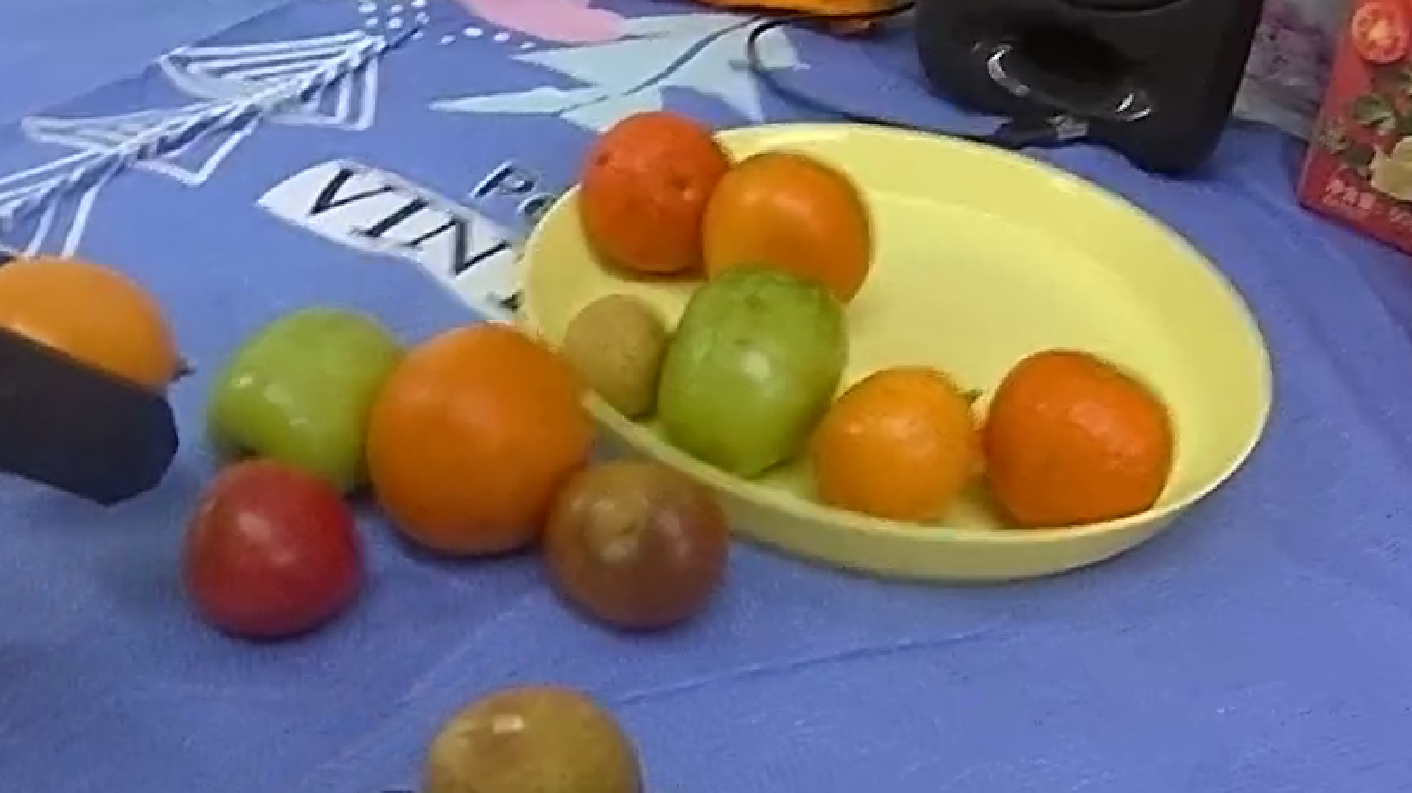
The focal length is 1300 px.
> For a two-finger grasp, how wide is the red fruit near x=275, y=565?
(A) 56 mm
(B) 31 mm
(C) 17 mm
(B) 31 mm
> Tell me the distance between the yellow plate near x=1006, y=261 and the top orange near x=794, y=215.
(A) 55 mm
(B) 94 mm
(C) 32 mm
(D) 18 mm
(B) 94 mm
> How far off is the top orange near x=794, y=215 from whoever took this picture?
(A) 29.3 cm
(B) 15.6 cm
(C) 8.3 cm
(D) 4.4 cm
(A) 29.3 cm
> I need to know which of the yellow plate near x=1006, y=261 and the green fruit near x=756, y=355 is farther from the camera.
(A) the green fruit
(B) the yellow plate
(B) the yellow plate
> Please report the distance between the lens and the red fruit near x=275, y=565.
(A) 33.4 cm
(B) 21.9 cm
(B) 21.9 cm
